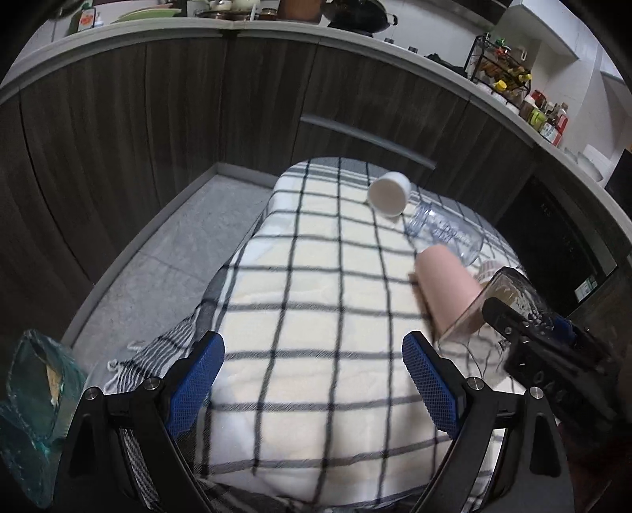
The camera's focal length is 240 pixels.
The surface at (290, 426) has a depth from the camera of 17 cm.
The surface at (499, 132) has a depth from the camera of 64 cm.
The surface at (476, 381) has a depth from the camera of 7 cm.
